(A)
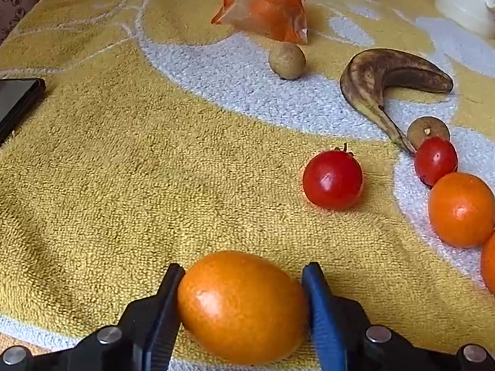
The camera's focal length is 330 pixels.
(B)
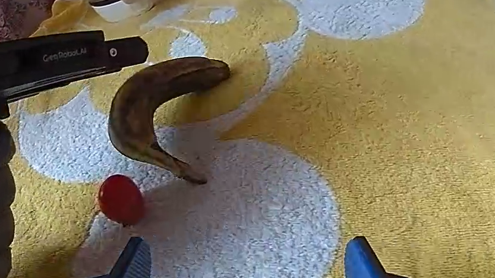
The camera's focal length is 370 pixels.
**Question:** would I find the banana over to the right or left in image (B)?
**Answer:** Left

